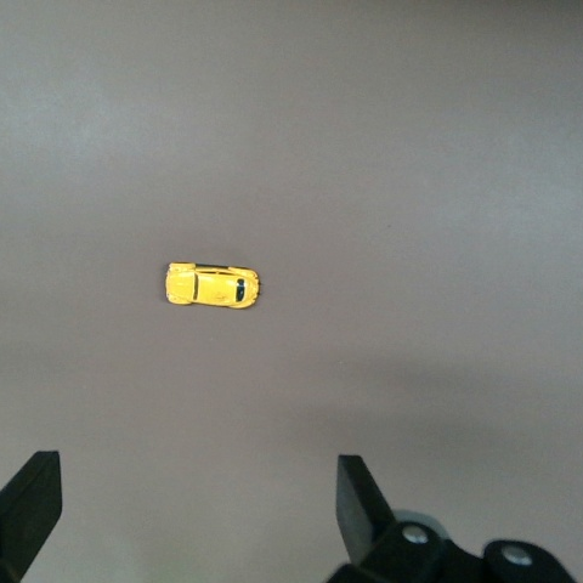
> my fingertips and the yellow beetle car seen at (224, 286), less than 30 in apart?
Yes
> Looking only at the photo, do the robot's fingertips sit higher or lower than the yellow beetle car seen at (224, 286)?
Lower
